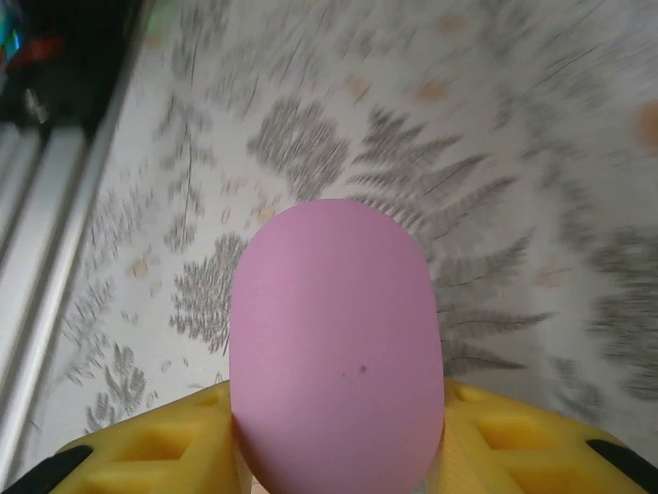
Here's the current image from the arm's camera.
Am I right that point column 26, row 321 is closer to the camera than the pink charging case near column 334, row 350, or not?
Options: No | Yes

No

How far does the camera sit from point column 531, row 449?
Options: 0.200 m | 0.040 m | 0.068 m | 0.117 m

0.068 m

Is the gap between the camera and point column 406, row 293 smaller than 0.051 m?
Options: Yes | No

No

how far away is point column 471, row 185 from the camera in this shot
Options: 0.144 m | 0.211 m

0.211 m

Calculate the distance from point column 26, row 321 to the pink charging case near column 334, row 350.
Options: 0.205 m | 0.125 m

0.205 m

